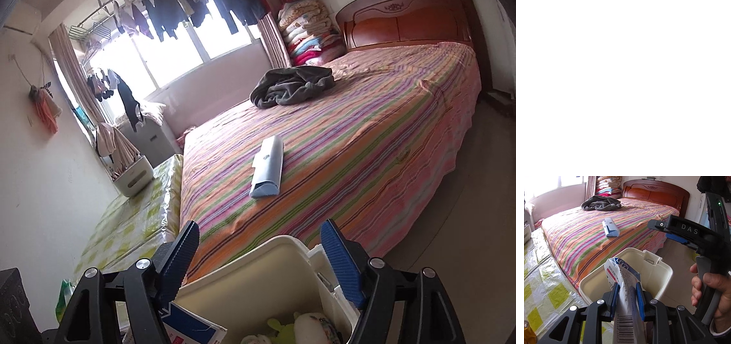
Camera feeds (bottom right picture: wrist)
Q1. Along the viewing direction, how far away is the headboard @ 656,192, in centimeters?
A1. Roughly 155.1 cm

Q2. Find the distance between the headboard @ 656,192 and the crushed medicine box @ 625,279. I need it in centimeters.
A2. Roughly 221.2 cm

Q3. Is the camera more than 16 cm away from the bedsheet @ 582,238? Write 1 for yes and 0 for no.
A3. 1

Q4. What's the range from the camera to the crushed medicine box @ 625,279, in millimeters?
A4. Roughly 114 mm

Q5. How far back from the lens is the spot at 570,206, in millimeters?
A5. Roughly 1907 mm

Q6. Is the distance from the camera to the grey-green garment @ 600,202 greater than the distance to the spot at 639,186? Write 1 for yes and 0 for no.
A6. 0

